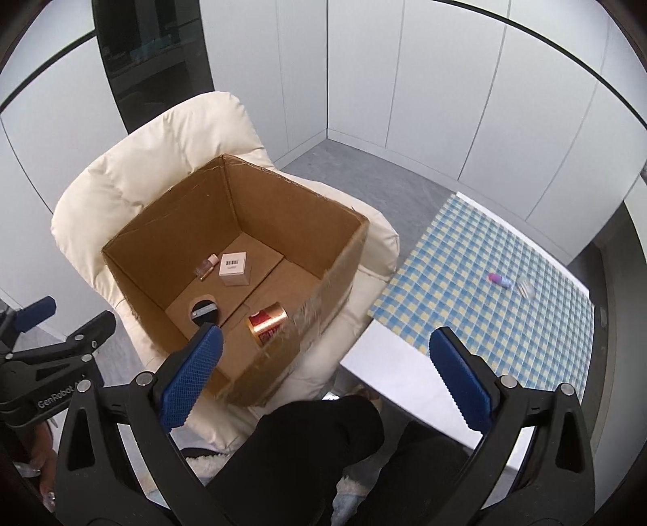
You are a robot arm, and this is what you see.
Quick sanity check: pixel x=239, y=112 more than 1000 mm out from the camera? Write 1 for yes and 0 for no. 0
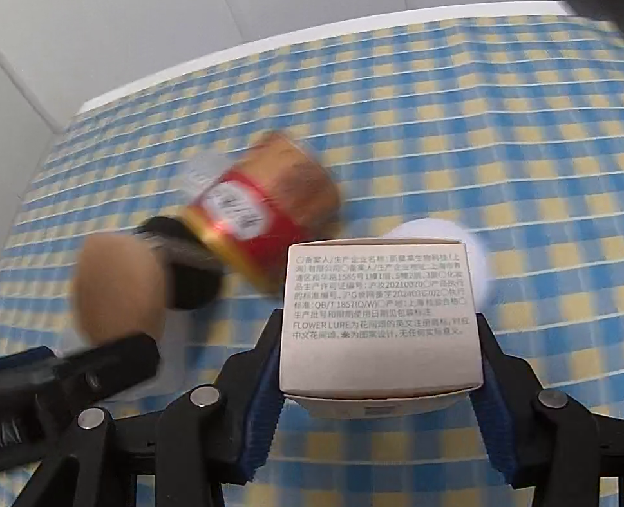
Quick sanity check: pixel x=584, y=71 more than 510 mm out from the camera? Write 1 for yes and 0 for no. 0
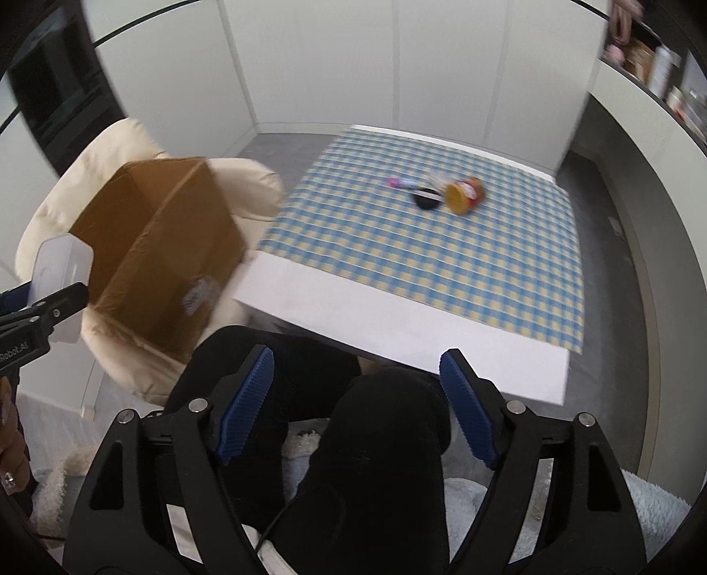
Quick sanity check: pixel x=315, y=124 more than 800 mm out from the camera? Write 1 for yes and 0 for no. 1
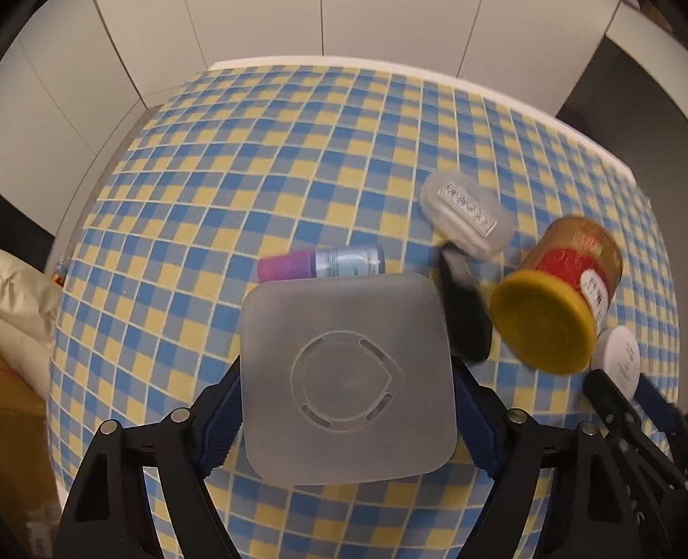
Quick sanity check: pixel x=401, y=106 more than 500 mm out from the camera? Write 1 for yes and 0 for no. 0
